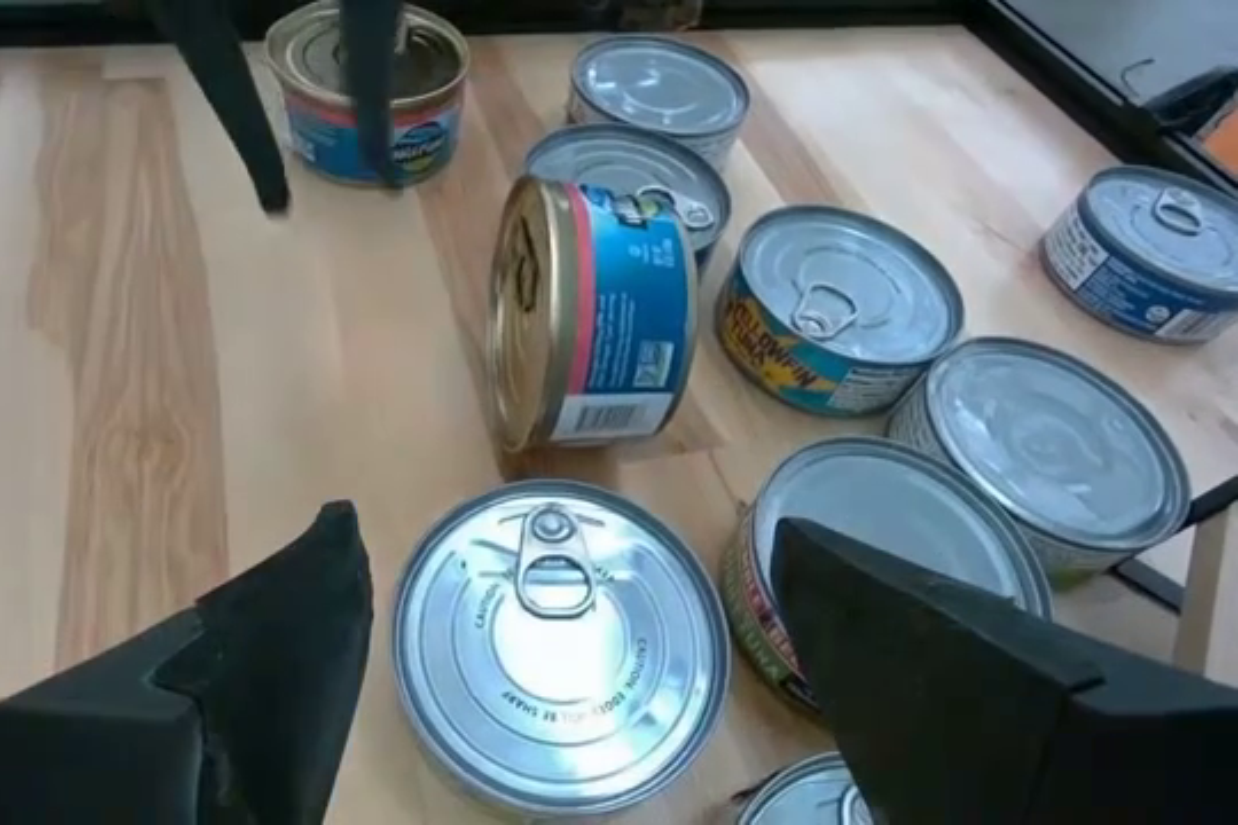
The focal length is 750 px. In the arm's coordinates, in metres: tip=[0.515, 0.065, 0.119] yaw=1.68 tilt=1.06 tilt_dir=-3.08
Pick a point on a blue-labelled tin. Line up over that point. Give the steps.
Blue-labelled tin: at (1138, 250)
Going straight down, the gripper lands at: (528, 727)
Gap right in the picture ~ 0.270 m
Gap up in the picture ~ 0.208 m
Picture right, in the arm's axes = (cos(yaw), sin(yaw)) = (cos(1.68), sin(1.68)) = (-0.109, 0.994)
Picture up, in the arm's axes = (-sin(yaw), cos(yaw)) = (-0.994, -0.109)
Move = gap right * picture right + gap up * picture up = 0.270 * (-0.109, 0.994) + 0.208 * (-0.994, -0.109) = (-0.236, 0.246) m
Goal = tip + move = (0.515, 0.065) + (-0.236, 0.246) = (0.279, 0.311) m
Distance to move = sqrt((-0.236)**2 + 0.246**2) = 0.341 m
Lined up before moving (within 0.02 m)? 0.341 >= 0.02, so no
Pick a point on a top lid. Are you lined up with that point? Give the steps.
Top lid: at (842, 276)
Going straight down, the gripper lands at: (528, 727)
Gap right in the picture ~ 0.122 m
Gap up in the picture ~ 0.170 m
Picture right, in the arm's axes = (cos(yaw), sin(yaw)) = (cos(1.68), sin(1.68)) = (-0.109, 0.994)
Picture up, in the arm's axes = (-sin(yaw), cos(yaw)) = (-0.994, -0.109)
Move = gap right * picture right + gap up * picture up = 0.122 * (-0.109, 0.994) + 0.170 * (-0.994, -0.109) = (-0.182, 0.103) m
Goal = tip + move = (0.515, 0.065) + (-0.182, 0.103) = (0.333, 0.168) m
Distance to move = sqrt((-0.182)**2 + 0.103**2) = 0.209 m
Lined up (within 0.02 m)? 0.209 >= 0.02, so no
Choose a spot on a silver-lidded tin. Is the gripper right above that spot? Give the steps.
Silver-lidded tin: at (1016, 413)
Going straight down, the gripper lands at: (528, 727)
Gap right in the picture ~ 0.170 m
Gap up in the picture ~ 0.108 m
Picture right, in the arm's axes = (cos(yaw), sin(yaw)) = (cos(1.68), sin(1.68)) = (-0.109, 0.994)
Picture up, in the arm's axes = (-sin(yaw), cos(yaw)) = (-0.994, -0.109)
Move = gap right * picture right + gap up * picture up = 0.170 * (-0.109, 0.994) + 0.108 * (-0.994, -0.109) = (-0.126, 0.157) m
Goal = tip + move = (0.515, 0.065) + (-0.126, 0.157) = (0.389, 0.222) m
Distance to move = sqrt((-0.126)**2 + 0.157**2) = 0.201 m
Lined up (within 0.02 m)? 0.201 >= 0.02, so no
